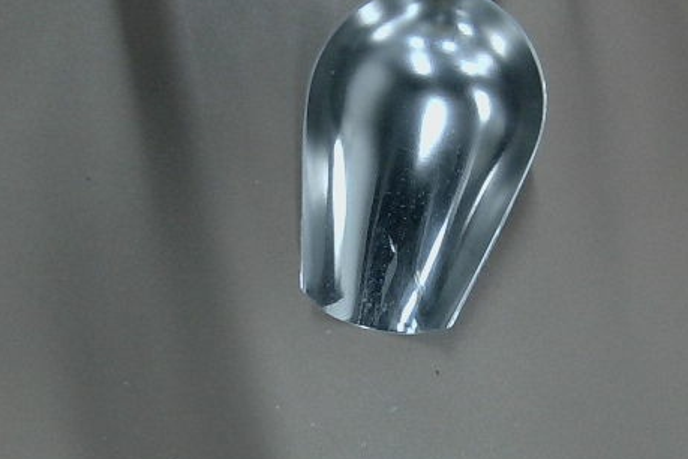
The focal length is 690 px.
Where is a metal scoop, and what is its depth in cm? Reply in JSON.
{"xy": [426, 111], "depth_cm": 29.0}
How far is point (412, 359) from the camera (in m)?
0.329
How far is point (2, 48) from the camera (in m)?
0.317
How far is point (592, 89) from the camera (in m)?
0.319
